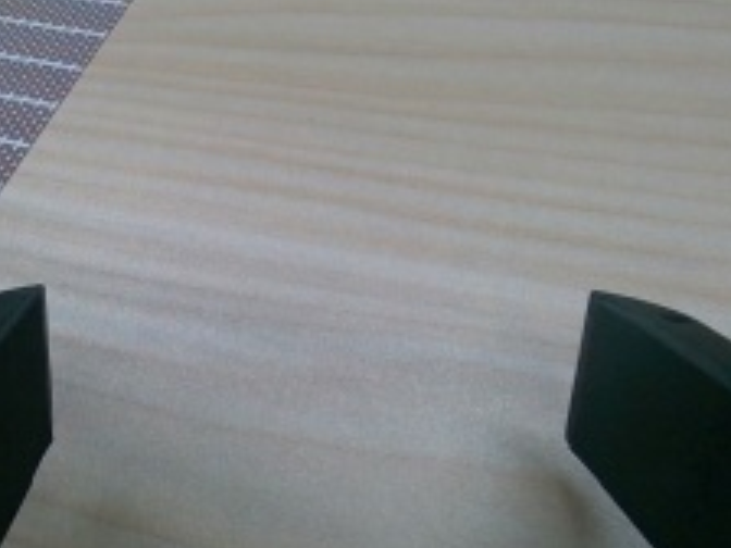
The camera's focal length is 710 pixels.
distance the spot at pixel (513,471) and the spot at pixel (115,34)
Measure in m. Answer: 0.126 metres
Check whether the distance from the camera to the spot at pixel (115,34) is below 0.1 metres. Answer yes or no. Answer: No
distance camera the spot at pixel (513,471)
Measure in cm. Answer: 11.0 centimetres
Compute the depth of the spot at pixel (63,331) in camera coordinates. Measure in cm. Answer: 11.7 centimetres
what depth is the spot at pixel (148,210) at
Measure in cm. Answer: 13.1 centimetres
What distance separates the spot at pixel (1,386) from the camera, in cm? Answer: 6.8 centimetres
